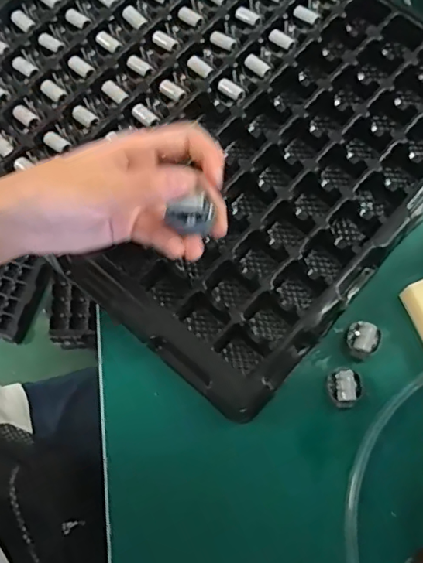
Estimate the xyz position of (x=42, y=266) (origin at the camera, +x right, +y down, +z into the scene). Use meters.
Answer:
(-0.387, -0.032, 1.227)

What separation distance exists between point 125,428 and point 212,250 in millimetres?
151

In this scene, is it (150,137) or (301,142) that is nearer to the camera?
(150,137)

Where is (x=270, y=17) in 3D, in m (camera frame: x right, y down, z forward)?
(0.051, -0.225, 0.468)

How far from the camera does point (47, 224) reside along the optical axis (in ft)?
1.026

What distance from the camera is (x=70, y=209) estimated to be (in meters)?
0.304

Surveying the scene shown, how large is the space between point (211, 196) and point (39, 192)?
98 millimetres

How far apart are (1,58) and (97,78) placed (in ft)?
0.292

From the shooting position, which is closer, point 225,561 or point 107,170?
point 107,170

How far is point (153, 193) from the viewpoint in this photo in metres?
0.299

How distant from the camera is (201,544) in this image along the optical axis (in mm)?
387

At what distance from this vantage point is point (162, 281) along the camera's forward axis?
0.418 meters

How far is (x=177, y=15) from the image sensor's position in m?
0.474

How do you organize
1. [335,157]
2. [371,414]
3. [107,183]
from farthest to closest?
[335,157], [371,414], [107,183]

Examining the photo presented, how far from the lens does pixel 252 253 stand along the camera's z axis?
0.425 metres

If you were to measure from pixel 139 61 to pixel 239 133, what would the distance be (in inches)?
4.28

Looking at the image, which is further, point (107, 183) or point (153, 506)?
point (153, 506)

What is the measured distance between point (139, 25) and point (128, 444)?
356mm

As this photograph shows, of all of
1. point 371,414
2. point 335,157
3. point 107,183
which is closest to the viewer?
point 107,183

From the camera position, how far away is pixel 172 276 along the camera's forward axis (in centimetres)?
41.9

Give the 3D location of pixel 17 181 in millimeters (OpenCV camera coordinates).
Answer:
(-111, -57, 311)

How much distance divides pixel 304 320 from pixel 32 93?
29.4 centimetres

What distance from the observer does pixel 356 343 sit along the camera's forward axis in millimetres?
382
